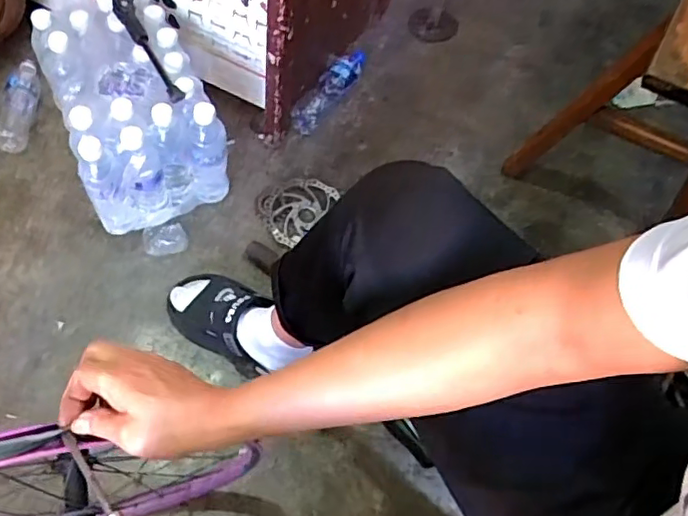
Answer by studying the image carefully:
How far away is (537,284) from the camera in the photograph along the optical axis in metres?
0.392

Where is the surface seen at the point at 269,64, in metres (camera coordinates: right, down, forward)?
(-0.125, -0.320, 0.958)

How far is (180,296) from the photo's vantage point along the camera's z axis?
3.009ft

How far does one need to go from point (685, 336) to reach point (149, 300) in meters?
0.817

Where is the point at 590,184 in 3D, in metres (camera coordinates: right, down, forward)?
(0.456, -0.139, 1.173)

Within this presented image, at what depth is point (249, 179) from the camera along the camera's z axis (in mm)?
1074

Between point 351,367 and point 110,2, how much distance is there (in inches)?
33.18

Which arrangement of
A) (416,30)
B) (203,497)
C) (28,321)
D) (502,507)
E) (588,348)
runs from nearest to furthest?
(588,348) < (502,507) < (203,497) < (28,321) < (416,30)

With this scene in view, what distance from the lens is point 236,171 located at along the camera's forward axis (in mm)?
1076

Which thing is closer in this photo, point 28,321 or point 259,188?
point 28,321

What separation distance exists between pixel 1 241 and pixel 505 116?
3.389ft

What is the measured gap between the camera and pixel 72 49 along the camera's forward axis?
38.46 inches

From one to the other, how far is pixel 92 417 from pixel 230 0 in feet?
2.517

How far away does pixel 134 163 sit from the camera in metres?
0.866

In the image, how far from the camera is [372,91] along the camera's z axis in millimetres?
1215

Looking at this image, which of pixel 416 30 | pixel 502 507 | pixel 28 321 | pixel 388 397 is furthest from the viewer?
pixel 416 30

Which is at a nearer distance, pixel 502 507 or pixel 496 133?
pixel 502 507

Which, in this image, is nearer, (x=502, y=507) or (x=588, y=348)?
(x=588, y=348)

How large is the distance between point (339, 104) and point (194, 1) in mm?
346

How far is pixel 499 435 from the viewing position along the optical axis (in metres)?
0.468

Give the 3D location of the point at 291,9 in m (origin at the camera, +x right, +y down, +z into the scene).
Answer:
(-0.082, -0.380, 0.890)

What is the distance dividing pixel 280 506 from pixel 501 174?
720mm

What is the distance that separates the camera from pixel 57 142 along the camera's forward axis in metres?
1.104
